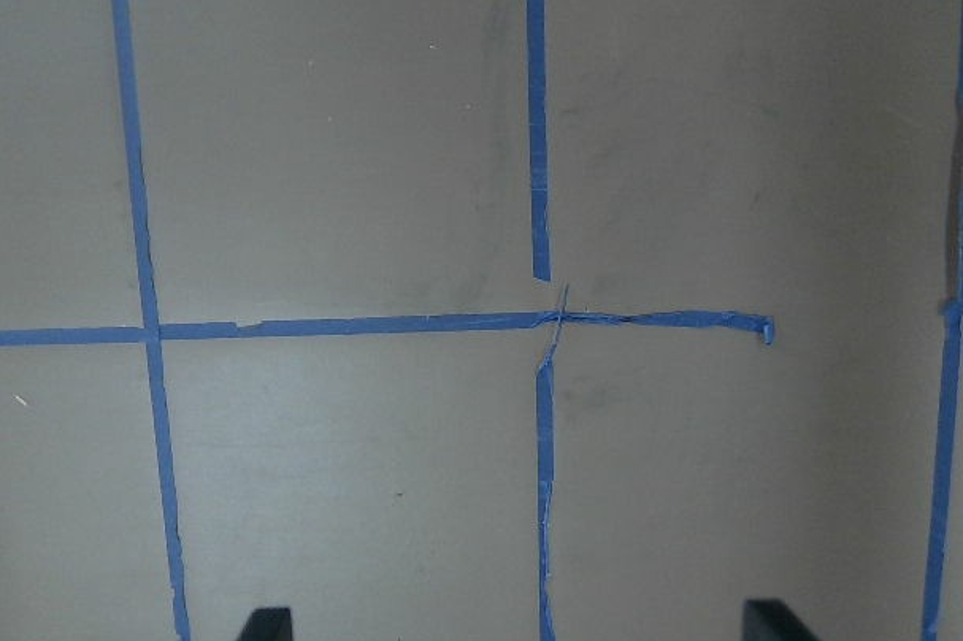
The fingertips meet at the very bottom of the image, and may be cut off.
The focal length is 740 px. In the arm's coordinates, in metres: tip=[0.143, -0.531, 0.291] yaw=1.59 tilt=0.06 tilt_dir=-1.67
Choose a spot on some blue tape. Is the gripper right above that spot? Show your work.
Blue tape: pixel (122, 35)
Where the gripper would land: (513, 402)
Offset right in the image ≈ -0.227 m
Offset up in the image ≈ 0.224 m
Image right, in the arm's axes = (cos(yaw), sin(yaw)) = (cos(1.59), sin(1.59)) = (-0.019, 1.000)
Image up, in the arm's axes = (-sin(yaw), cos(yaw)) = (-1.000, -0.019)
Move = offset right * image right + offset up * image up = -0.227 * (-0.019, 1.000) + 0.224 * (-1.000, -0.019) = (-0.220, -0.231) m
New position = tip + move = (0.143, -0.531) + (-0.220, -0.231) = (-0.077, -0.762) m
Distance to move = sqrt((-0.220)^2 + (-0.231)^2) = 0.319 m
Lined up (within 0.02 m)? 0.319 >= 0.02, so no
